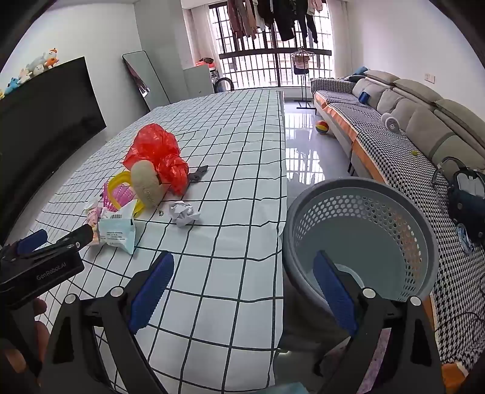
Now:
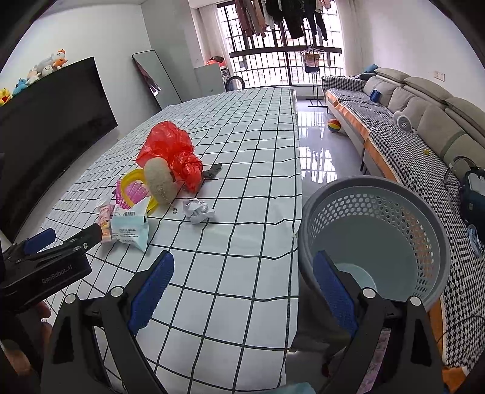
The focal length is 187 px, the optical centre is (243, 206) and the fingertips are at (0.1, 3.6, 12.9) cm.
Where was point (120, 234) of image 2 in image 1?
[107, 236]
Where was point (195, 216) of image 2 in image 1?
[181, 219]
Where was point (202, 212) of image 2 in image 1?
[188, 215]
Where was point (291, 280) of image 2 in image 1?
[276, 281]
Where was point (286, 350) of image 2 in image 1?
[273, 350]
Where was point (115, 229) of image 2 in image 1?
[102, 232]
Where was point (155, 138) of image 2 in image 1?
[142, 141]
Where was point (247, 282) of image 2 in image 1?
[232, 283]
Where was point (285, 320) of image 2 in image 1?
[271, 321]
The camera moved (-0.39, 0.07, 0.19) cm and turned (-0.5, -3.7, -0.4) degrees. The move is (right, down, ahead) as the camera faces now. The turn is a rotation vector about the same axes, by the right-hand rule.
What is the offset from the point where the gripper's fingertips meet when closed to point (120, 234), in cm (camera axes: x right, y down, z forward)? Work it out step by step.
In image 1: (107, 236)
Lens distortion: too large to triangulate
Depth ~ 22.0 cm
Right of the camera ~ -17.5 cm
Down from the camera ~ 3.9 cm
Offset = (right, down, depth) - fingertips = (-17.5, 3.9, 22.0) - (0.1, 3.6, 12.9) = (-17.6, 0.3, 9.1) cm
Between the fingers? no
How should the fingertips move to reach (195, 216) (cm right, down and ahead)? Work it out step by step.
In image 1: (181, 219)
Lens distortion: small
With the camera's turn undone = (181, 219) rotated by (0.5, 3.7, 0.4) degrees = (194, 217)
Parallax in x = 194 - 195 = -1 px, too small to triangulate
Depth ~ 23.6 cm
Right of the camera ~ -6.3 cm
Down from the camera ~ 1.3 cm
Offset = (right, down, depth) - fingertips = (-6.3, 1.3, 23.6) - (0.1, 3.6, 12.9) = (-6.4, -2.3, 10.7) cm
Between the fingers? no
